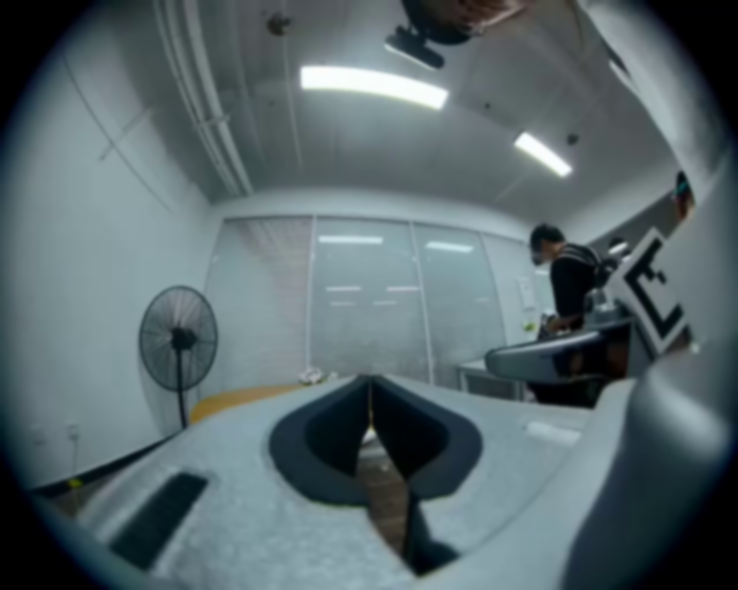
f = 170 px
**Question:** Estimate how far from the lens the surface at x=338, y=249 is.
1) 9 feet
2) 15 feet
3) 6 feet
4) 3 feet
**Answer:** 3)

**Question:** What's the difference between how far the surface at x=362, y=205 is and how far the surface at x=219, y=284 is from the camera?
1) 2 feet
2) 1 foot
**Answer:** 1)

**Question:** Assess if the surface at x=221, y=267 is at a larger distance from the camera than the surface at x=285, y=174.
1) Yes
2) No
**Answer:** 2)

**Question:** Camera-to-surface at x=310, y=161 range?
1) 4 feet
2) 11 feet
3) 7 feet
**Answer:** 3)

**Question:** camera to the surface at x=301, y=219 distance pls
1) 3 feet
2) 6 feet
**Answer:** 2)

